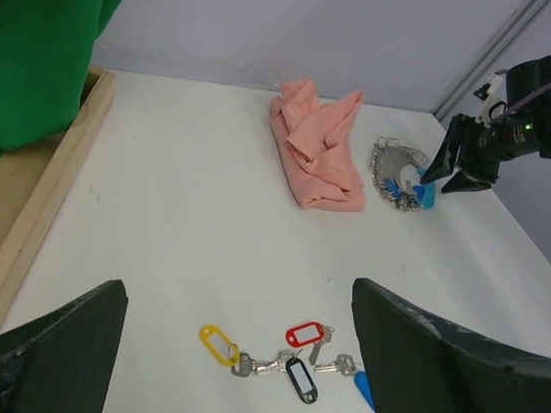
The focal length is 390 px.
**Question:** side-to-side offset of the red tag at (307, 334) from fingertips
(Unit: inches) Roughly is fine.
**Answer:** 3 inches to the right

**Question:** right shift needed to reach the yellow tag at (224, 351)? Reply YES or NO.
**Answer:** NO

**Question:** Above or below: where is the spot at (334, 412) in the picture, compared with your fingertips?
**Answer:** below

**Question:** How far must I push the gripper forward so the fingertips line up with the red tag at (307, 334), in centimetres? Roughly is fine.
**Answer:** about 11 centimetres

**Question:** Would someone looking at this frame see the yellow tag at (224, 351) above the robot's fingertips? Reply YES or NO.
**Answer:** NO

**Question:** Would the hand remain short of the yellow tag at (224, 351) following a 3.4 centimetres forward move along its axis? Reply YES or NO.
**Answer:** YES

